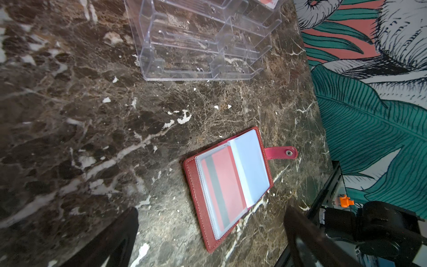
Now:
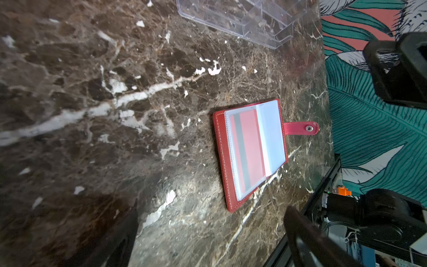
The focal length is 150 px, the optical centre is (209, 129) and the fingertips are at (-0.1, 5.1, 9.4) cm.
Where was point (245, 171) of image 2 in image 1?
[223, 209]
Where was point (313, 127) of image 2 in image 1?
[292, 151]
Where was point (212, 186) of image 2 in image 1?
[189, 229]
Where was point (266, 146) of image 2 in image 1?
[245, 178]
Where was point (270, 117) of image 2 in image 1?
[247, 148]
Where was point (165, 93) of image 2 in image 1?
[133, 154]
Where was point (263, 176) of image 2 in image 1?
[243, 209]
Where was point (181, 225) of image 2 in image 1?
out of view
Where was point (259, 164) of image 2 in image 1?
[239, 198]
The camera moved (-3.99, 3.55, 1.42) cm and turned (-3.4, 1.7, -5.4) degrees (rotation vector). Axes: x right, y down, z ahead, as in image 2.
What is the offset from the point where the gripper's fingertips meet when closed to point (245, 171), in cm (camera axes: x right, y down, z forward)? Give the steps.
Match in image 1: (223, 209)
Lens distortion: small
With the camera's turn undone = (223, 209) rotated by (3.4, -1.7, 5.4) degrees = (211, 199)
Shift in x = 211 - 245 = -34 px
Pixels from centre = 211 - 209 = 2 px
Depth = (focal length * move right - pixels from centre * move ahead) / shift = (150 * (-3.99) - 2 * 1.42) / (-34) = (-598.5 - 2.84) / (-34) = -601.34 / (-34) = 17.7 cm
Right of the camera: about 4.4 cm
Down from the camera: about 4.7 cm
Offset = (right, down, depth) - fingertips = (4.4, 4.7, 17.7) - (-0.1, 5.1, 9.4) = (4.5, -0.4, 8.3) cm
If I closed now, would that point be between the fingertips? no
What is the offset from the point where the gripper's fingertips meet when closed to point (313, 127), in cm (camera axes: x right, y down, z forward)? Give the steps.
Match in image 1: (292, 151)
Lens distortion: small
With the camera's turn undone = (292, 151) rotated by (3.4, -1.7, 5.4) degrees = (284, 149)
Shift in x = 284 - 313 = -29 px
Pixels from centre = 284 - 209 = 75 px
Depth = (focal length * move right - pixels from centre * move ahead) / shift = (150 * (-3.99) - 75 * 1.42) / (-29) = (-598.5 - 106.5) / (-29) = -705 / (-29) = 24.3 cm
Right of the camera: about 17.0 cm
Down from the camera: about -0.3 cm
Offset = (right, down, depth) - fingertips = (17.0, -0.3, 24.3) - (-0.1, 5.1, 9.4) = (17.1, -5.4, 14.9) cm
If I closed now, would that point be between the fingertips? no
